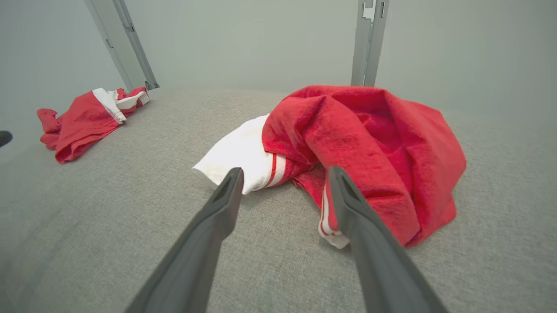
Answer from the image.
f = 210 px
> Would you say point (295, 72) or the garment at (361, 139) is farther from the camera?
For point (295, 72) versus the garment at (361, 139), the deeper object is point (295, 72).
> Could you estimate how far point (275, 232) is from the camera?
By my estimate, point (275, 232) is 18.8 cm from the camera.
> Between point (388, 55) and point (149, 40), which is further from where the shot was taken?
Depth comparison of point (149, 40) and point (388, 55): the farther is point (149, 40).
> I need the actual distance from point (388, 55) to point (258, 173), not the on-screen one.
The distance separating point (388, 55) and point (258, 173) is roughly 59.6 cm.
